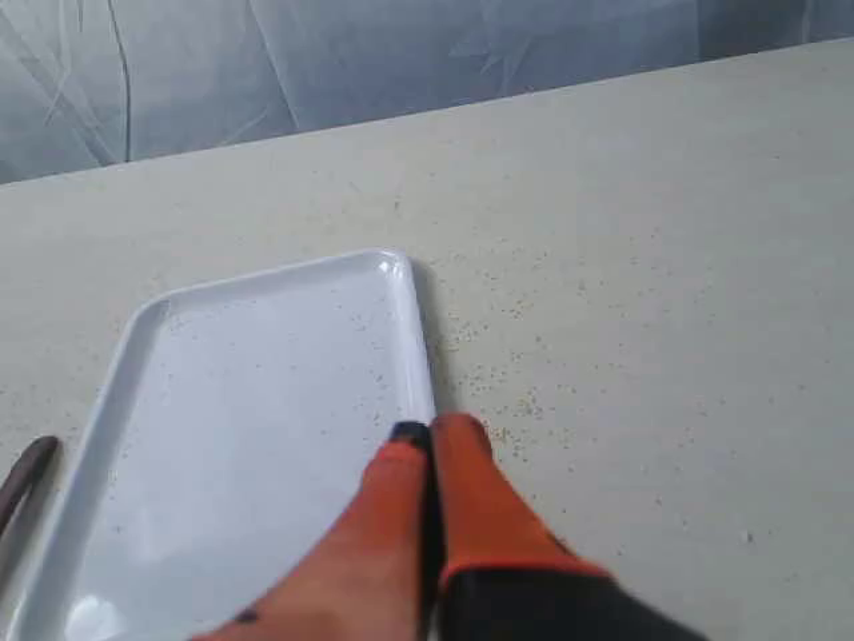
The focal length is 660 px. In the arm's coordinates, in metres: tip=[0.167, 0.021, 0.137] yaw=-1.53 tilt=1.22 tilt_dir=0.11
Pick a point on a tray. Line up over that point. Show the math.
Tray: at (240, 442)
Where the gripper would land: below the picture
Offset right in the picture ≈ -0.127 m
Offset up in the picture ≈ 0.146 m
Picture right, in the arm's axes = (cos(yaw), sin(yaw)) = (cos(-1.53), sin(-1.53)) = (0.041, -0.999)
Picture up, in the arm's axes = (-sin(yaw), cos(yaw)) = (0.999, 0.041)
Move = offset right · picture right + offset up · picture up = -0.127 · (0.041, -0.999) + 0.146 · (0.999, 0.041) = (0.141, 0.133) m
Goal = tip + move = (0.167, 0.021) + (0.141, 0.133) = (0.308, 0.154) m
Distance to move = √(0.141² + 0.133²) = 0.194 m
Lined up already (within 0.02 m)? 0.194 ≥ 0.02, so no
